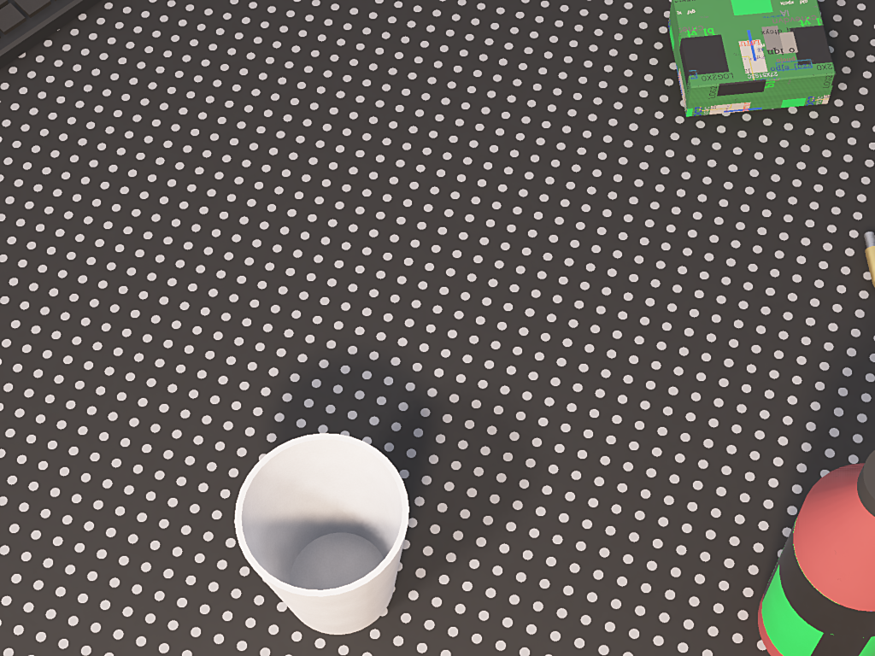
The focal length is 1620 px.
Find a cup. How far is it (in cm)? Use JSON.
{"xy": [325, 529], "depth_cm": 83.4}
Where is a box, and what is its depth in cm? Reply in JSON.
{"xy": [749, 55], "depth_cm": 94.2}
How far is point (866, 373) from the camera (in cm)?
87.6
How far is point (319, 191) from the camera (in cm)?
94.3
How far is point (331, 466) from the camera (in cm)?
78.5
